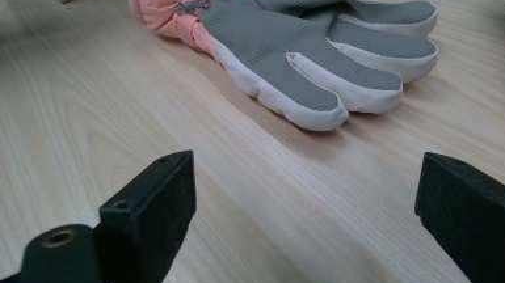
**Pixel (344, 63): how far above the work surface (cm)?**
2.5 cm

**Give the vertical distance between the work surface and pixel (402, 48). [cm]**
2.6 cm

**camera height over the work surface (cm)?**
13.7 cm

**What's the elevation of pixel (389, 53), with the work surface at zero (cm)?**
2.6 cm

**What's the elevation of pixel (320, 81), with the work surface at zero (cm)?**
2.1 cm

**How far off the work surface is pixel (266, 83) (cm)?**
2.1 cm

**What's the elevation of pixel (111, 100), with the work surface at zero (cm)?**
0.0 cm

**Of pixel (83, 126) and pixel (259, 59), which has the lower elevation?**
Pixel (83, 126)

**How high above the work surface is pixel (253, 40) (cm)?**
3.0 cm

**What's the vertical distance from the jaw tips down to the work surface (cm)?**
3.9 cm

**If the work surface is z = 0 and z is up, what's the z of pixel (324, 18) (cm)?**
3.1 cm

